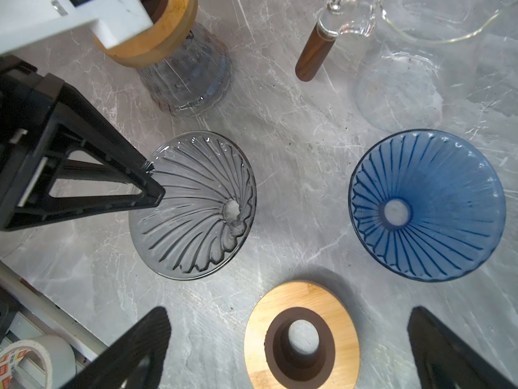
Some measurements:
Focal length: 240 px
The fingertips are 147 millimetres off the table.
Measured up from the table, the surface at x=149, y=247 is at 81 millimetres.
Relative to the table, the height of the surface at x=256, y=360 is 27 millimetres.
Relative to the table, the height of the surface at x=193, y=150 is 74 millimetres.
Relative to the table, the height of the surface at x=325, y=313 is 27 millimetres.
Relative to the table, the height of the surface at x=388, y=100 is 0 millimetres.
